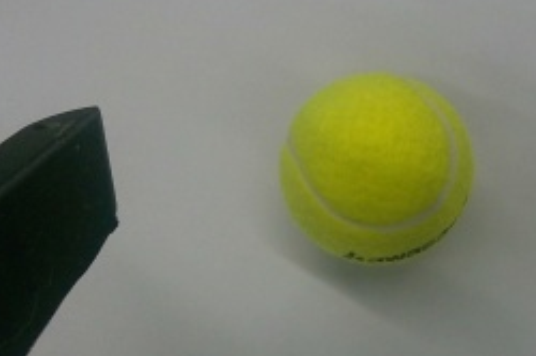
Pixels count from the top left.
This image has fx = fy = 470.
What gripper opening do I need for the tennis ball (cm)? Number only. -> 6.2
